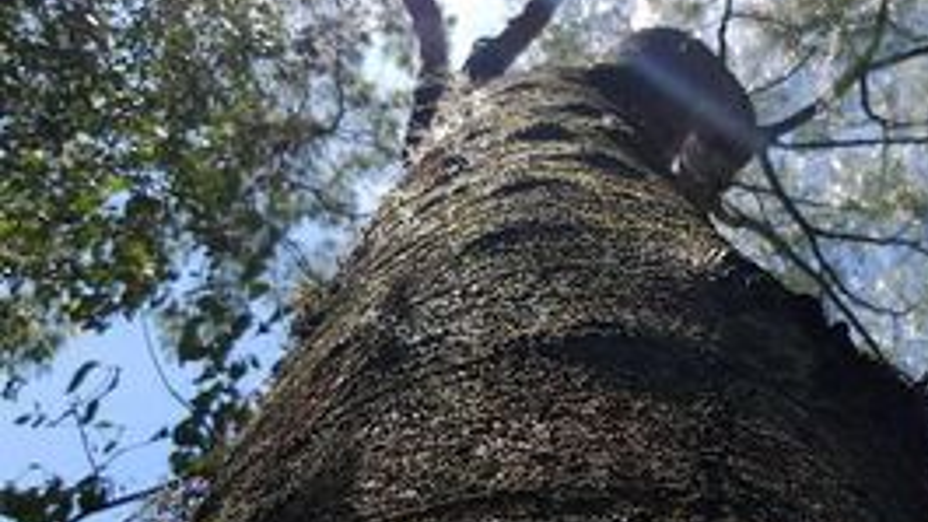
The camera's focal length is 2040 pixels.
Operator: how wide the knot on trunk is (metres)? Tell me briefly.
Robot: About 0.24 meters, judging by the image.
